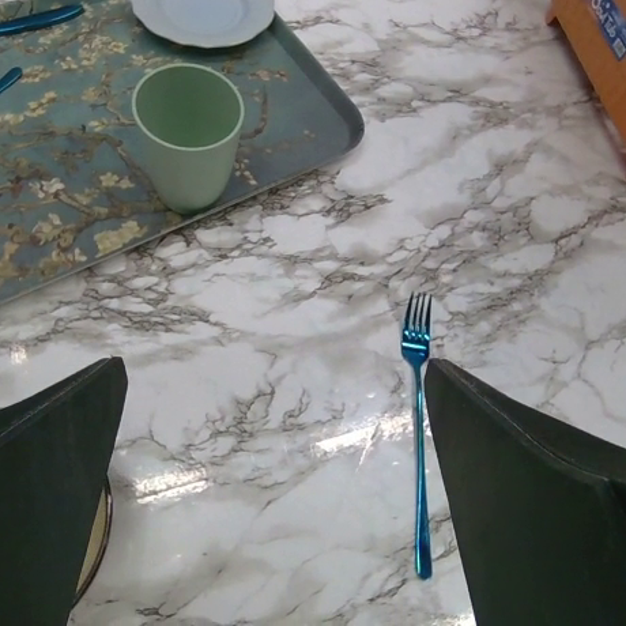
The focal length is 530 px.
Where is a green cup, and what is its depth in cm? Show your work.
Location: (189, 109)
Edge pixels: (178, 64), (209, 205)
Span in the image = √((209 − 178)² + (205 − 64)²) = 144 px
Actual span ≈ 10.8 cm
Depth = focal length × actual span ÷ span in the image = 530 × 10.8 ÷ 144 = 39.8 cm
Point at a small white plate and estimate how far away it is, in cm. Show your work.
Location: (204, 10)
Edge pixels: (134, 10), (274, 10)
Span in the image = 274 − 134 = 140 px
Actual span ≈ 14.4 cm
Depth = focal length × actual span ÷ span in the image = 530 × 14.4 ÷ 140 = 54.5 cm
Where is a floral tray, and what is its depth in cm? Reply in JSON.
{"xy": [36, 191], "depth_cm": 44.8}
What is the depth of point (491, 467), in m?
0.10
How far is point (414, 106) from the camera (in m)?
0.56
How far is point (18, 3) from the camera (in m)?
0.53
